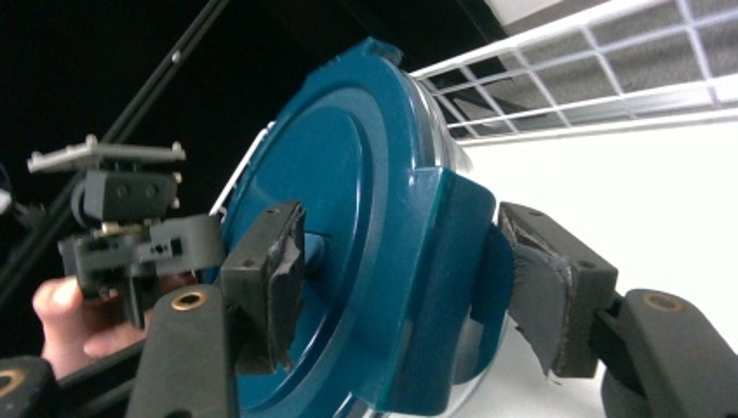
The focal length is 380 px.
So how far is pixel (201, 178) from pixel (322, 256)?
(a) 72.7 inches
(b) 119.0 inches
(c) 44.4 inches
(c) 44.4 inches
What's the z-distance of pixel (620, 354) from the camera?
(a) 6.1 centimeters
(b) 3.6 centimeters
(a) 6.1 centimeters
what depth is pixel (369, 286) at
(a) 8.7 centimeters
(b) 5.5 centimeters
(a) 8.7 centimeters
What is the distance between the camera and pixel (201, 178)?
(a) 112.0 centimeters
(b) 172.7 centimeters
(a) 112.0 centimeters
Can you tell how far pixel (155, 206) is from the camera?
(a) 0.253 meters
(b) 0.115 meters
(a) 0.253 meters
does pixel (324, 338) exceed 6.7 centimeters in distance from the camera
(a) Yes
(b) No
(a) Yes
